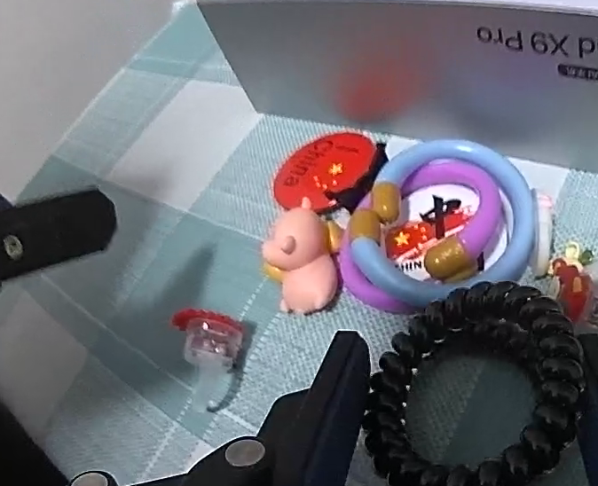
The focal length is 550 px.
Checking: how far is the spot at pixel (514, 13) from my camera right now?
A: 6.5 centimeters
B: 12.8 centimeters
B
Checking: how far is the spot at pixel (494, 412) from my camera right now?
A: 48.5 centimeters
B: 92.9 centimeters
C: 13.2 centimeters
D: 25.3 centimeters
C
Checking: how far is the spot at pixel (32, 91) from my camera right now?
A: 47.3 centimeters
B: 96.3 centimeters
B
Checking: how far is the spot at pixel (295, 187) from my camera right now?
A: 20.4 centimeters
B: 41.7 centimeters
C: 85.3 centimeters
A
Checking: how far is the spot at pixel (392, 241) from my camera right now?
A: 16.9 centimeters
B: 45.1 centimeters
C: 27.6 centimeters
A
Checking: how far is the spot at pixel (444, 414) from my camera right now?
A: 46.6 centimeters
B: 25.3 centimeters
C: 13.8 centimeters
C
